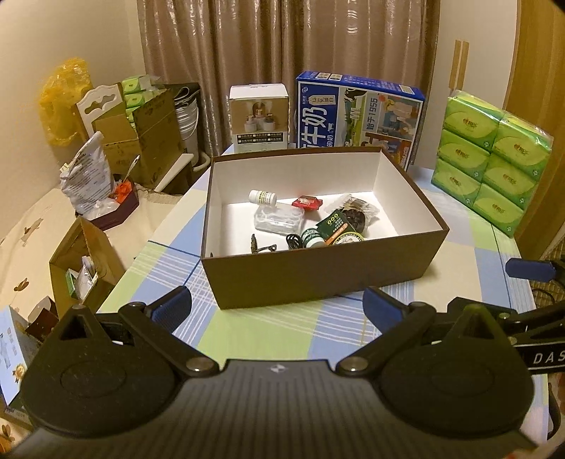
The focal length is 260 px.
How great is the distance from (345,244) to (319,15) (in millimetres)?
1355

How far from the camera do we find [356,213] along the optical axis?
46.4 centimetres

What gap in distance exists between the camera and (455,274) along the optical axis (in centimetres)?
39.3

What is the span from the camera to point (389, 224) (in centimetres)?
49.1

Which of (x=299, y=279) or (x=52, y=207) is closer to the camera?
(x=299, y=279)

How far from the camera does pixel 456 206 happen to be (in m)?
0.529

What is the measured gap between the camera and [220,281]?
320 millimetres

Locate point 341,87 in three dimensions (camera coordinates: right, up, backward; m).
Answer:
(0.133, 0.285, -0.485)

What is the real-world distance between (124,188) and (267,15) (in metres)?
1.156

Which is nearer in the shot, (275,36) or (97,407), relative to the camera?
(97,407)

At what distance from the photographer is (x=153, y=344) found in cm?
6.7

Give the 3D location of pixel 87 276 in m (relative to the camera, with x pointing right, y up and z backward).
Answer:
(-0.562, -0.156, -0.616)

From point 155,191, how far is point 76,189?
37.0 centimetres

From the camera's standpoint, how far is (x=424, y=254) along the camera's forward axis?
34.4 cm

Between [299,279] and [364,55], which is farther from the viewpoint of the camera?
[364,55]

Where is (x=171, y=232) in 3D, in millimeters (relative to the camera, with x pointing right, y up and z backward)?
(-208, -17, -486)

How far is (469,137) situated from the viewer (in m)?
0.437

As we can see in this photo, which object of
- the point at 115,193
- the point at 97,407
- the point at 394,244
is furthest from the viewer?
the point at 115,193

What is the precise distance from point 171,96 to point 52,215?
0.885 m

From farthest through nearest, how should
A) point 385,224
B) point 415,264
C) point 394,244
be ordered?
point 385,224 → point 415,264 → point 394,244

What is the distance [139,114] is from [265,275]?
3.338 ft

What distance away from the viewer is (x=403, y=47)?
1.011m

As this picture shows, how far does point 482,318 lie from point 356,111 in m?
0.530
